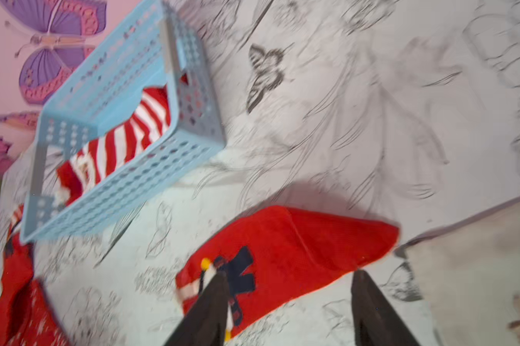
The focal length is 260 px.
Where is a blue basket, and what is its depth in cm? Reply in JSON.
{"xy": [150, 51], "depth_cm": 39.5}
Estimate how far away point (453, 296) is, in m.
0.172
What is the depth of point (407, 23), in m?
0.246
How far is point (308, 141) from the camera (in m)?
0.263
